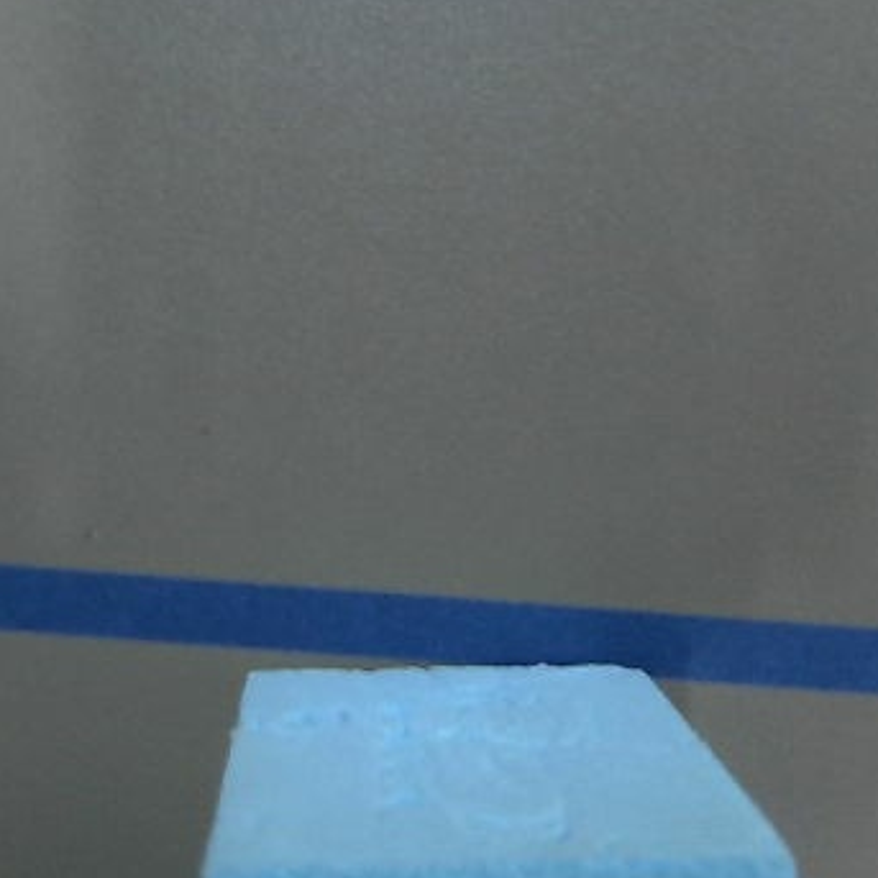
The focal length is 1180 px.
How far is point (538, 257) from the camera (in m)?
0.177
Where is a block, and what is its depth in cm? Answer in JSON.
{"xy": [421, 797], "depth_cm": 13.3}
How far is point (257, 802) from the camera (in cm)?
13.2
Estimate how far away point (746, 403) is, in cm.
17.8
